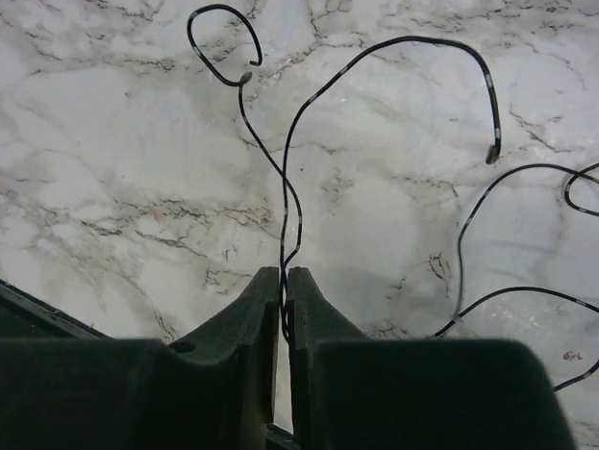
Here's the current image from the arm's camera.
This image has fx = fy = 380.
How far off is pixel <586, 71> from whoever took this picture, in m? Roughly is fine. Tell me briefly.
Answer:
0.15 m.
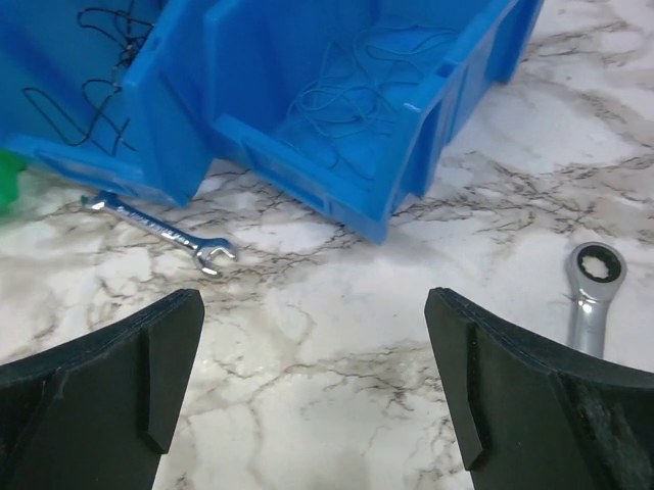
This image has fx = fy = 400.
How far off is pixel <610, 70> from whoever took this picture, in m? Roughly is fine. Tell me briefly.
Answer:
0.33 m.
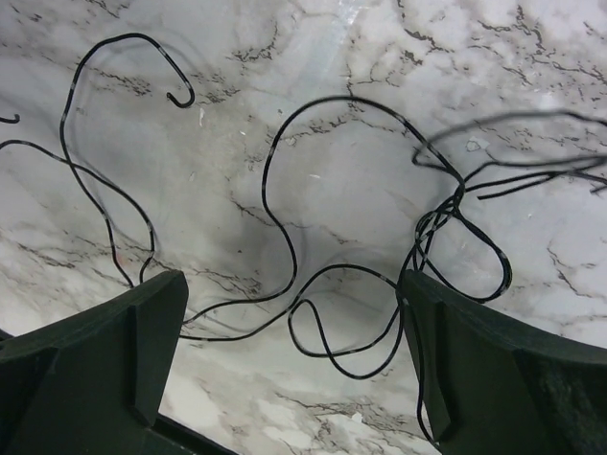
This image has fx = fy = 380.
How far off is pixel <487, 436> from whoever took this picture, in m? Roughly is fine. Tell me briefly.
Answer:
0.08 m.
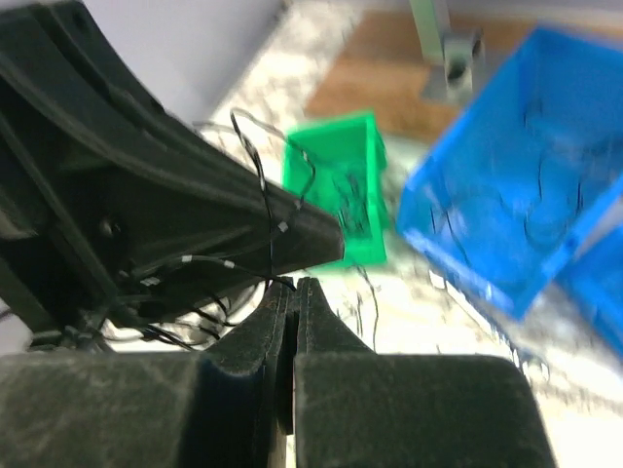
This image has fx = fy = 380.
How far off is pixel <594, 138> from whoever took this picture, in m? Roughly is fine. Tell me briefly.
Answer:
0.41 m.
